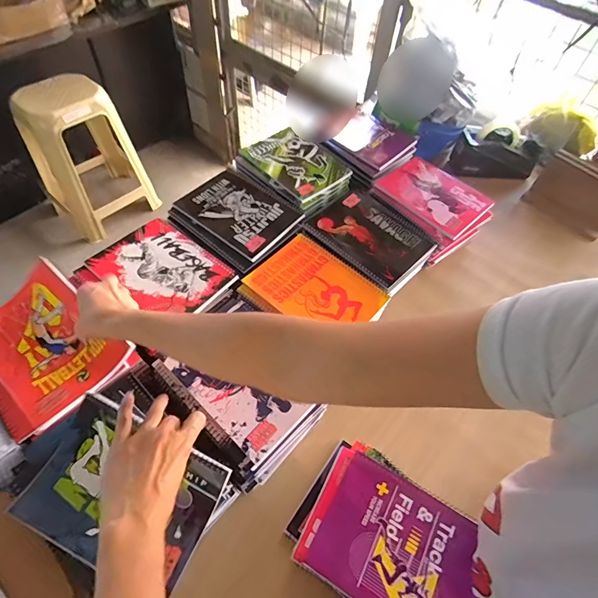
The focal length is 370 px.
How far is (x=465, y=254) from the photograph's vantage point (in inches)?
33.95

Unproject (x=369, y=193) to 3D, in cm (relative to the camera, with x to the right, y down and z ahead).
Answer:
(15.1, -22.8, 79.1)

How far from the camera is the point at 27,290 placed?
1.790 ft

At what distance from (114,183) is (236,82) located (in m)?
1.02

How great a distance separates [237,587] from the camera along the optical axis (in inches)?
19.43

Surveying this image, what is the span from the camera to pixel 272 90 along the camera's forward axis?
194.3 centimetres

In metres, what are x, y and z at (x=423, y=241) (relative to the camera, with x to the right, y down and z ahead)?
(0.236, -0.109, 0.690)

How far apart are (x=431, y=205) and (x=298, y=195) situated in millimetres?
279

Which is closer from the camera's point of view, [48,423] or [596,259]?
[48,423]

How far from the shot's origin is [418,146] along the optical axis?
1002 mm

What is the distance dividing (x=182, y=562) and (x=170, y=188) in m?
2.28

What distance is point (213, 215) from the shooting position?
2.229 feet

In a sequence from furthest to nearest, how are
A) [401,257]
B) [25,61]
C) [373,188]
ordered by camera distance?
[25,61] > [373,188] > [401,257]

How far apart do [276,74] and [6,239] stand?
1741 mm

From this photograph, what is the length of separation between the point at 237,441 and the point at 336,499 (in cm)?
15.3

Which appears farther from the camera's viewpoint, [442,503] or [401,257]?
[401,257]

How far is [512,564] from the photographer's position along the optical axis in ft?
0.80

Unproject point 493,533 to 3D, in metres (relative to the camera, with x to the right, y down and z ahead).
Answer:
(0.140, 0.170, 0.264)

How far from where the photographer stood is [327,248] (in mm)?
665

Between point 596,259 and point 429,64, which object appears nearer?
point 429,64

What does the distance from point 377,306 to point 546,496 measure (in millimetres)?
393

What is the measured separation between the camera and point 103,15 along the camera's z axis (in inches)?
71.66

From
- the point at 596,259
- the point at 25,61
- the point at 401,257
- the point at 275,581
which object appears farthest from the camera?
the point at 25,61
